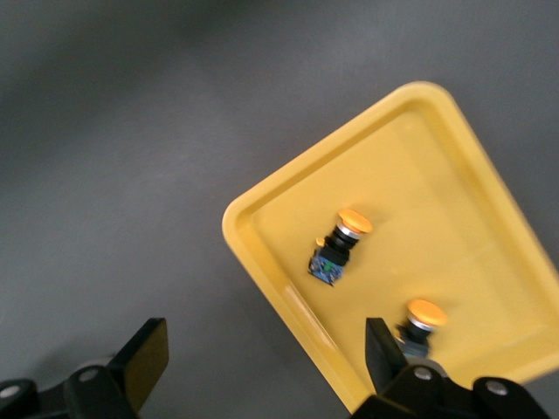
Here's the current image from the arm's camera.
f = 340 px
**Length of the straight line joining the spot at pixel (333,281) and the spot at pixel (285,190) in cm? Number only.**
11.3

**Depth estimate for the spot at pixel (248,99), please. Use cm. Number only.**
36.6

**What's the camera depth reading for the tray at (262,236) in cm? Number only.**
39.5

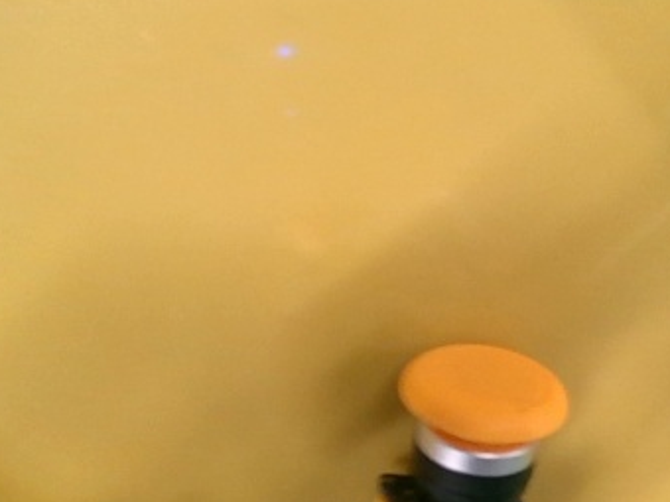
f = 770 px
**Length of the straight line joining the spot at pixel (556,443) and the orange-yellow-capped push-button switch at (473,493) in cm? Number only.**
4.4

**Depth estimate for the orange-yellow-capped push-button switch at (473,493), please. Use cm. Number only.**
16.9

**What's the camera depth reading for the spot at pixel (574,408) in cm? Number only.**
19.8

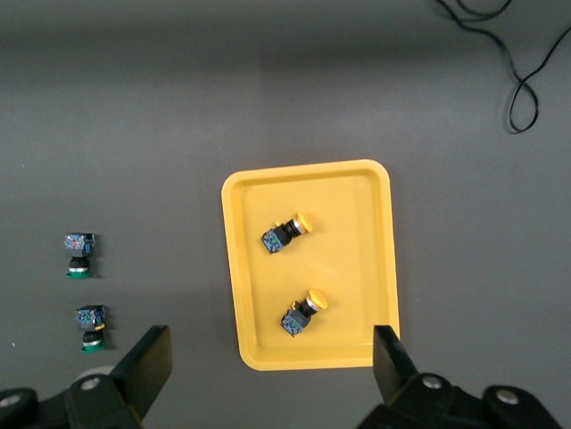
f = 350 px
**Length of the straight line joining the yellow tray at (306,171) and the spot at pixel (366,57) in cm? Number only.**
20.4

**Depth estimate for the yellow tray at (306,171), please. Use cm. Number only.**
53.8

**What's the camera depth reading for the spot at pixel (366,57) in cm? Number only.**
54.3

